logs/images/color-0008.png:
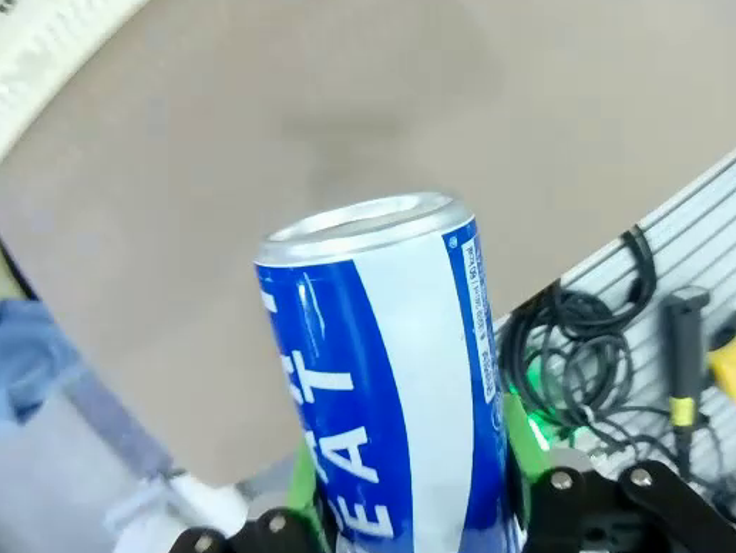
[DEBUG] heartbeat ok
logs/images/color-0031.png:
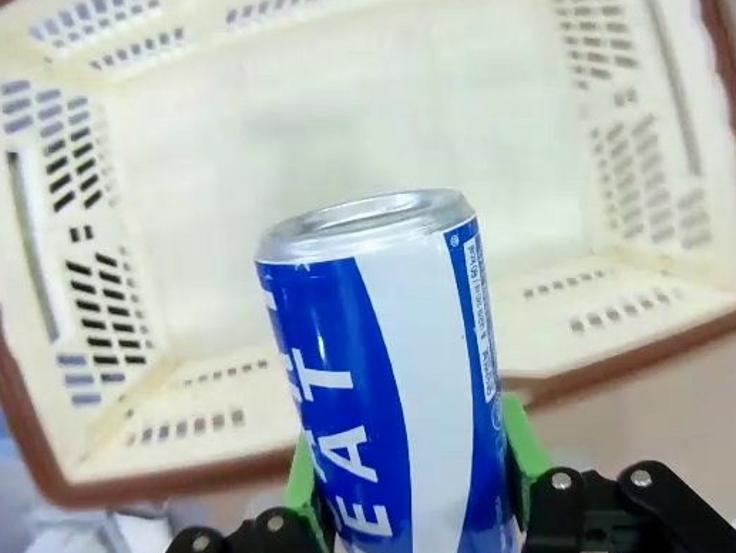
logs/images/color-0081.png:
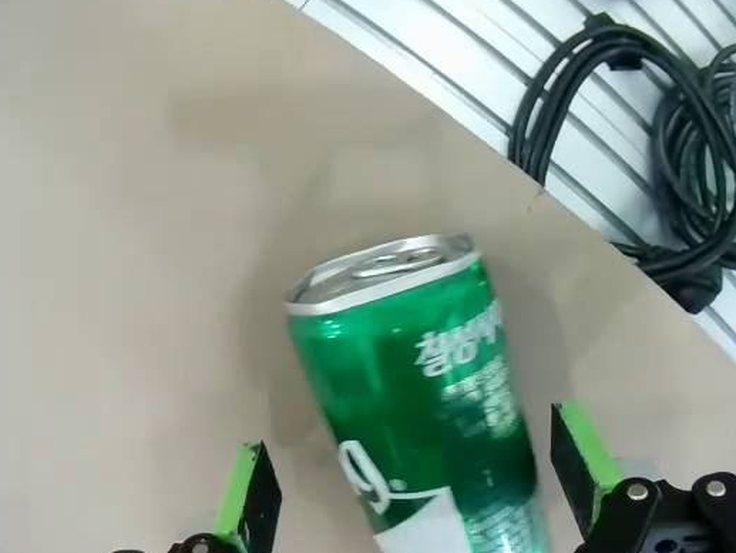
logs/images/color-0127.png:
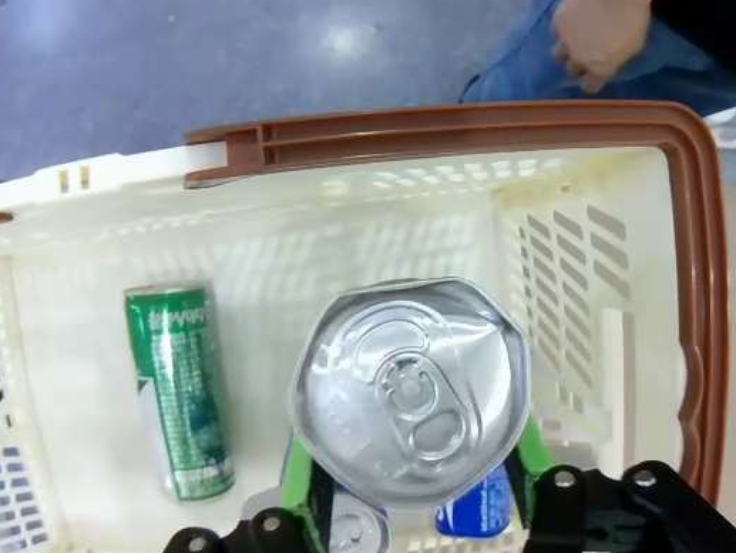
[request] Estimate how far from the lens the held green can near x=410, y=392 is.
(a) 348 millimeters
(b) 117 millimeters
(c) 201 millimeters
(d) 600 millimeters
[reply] (b)
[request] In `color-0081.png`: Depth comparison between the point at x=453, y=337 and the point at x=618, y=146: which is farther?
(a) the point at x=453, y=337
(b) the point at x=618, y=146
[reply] (b)
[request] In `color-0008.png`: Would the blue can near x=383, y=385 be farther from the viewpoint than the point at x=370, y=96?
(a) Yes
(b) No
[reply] (b)
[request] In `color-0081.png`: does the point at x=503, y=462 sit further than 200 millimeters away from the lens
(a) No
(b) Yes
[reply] (a)
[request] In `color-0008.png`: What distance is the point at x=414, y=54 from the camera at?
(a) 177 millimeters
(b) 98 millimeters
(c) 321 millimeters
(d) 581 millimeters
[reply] (c)
